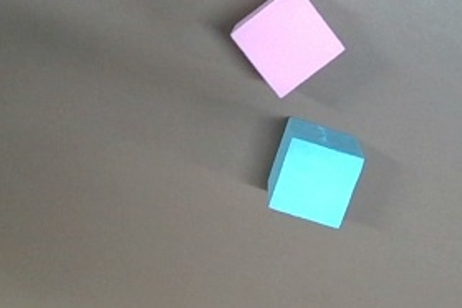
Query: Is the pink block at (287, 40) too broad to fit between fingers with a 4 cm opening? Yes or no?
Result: yes
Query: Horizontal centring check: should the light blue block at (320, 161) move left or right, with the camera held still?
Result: left
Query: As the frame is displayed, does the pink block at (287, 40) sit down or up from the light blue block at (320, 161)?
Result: up
